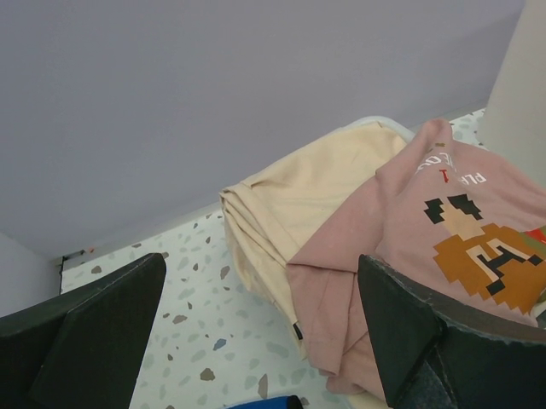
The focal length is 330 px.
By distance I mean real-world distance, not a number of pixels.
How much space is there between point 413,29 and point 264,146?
10.33 inches

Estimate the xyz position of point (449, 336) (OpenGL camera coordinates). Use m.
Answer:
(0.037, -0.028, -0.072)

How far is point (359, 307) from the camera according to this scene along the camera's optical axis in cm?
27.4

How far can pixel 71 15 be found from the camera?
32.7 cm

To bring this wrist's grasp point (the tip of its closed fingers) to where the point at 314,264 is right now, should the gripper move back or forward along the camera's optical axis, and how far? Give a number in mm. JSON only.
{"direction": "forward", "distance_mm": 156}

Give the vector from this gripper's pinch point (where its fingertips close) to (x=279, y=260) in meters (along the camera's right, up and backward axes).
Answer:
(0.009, -0.028, -0.182)

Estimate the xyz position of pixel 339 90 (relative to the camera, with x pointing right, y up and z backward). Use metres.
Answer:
(0.089, 0.171, -0.486)

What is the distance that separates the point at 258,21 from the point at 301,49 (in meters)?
0.069

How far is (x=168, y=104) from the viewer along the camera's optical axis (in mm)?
428

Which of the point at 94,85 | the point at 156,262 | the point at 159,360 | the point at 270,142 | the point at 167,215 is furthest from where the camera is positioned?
the point at 167,215

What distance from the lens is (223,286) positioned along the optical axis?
0.475m

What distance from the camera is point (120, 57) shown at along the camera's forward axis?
1.211 feet

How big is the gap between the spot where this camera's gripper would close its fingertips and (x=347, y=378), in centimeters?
16.0

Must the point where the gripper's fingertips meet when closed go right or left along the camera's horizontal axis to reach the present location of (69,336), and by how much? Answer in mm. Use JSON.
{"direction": "left", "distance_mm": 43}

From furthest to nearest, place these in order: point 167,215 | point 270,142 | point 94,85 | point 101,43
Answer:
point 167,215 > point 270,142 > point 94,85 > point 101,43

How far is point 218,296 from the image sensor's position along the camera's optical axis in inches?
18.43

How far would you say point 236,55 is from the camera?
0.405m

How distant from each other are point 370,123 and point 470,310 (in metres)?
0.385

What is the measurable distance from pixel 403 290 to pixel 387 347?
24mm

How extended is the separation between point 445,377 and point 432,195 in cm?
22.7

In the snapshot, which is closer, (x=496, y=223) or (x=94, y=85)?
(x=496, y=223)

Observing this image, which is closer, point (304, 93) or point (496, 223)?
point (496, 223)

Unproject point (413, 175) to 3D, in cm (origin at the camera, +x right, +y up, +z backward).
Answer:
(13.2, 3.1, -32.5)

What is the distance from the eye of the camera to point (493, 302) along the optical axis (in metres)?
0.228

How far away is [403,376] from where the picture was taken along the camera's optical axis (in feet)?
0.318

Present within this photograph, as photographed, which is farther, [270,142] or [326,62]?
[270,142]

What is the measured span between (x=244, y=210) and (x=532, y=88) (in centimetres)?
39.4
